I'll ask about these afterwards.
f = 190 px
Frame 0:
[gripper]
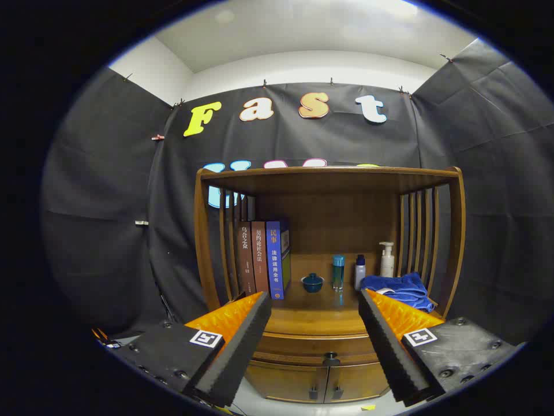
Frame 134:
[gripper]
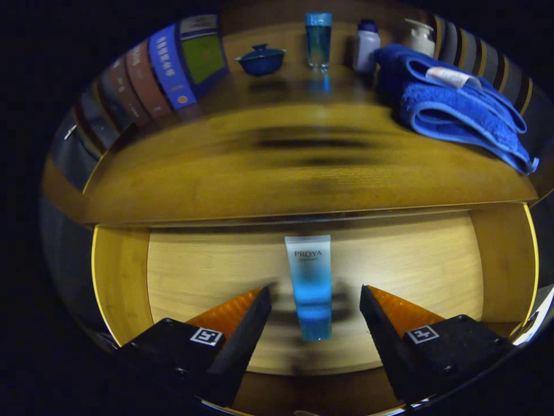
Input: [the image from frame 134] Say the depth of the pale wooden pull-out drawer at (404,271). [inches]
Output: That's 5.1 inches.
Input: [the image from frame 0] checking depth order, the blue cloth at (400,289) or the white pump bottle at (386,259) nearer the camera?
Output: Closer: the blue cloth
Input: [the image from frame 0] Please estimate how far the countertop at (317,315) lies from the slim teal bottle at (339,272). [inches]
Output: approx 7.4 inches
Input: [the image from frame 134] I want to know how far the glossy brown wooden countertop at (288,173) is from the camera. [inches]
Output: The camera is 4.6 inches from the glossy brown wooden countertop at (288,173).
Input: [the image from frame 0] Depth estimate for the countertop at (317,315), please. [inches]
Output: I'd say 15.3 inches.
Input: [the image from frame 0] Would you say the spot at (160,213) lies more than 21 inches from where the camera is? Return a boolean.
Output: True
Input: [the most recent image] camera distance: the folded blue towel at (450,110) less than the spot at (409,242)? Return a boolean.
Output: True
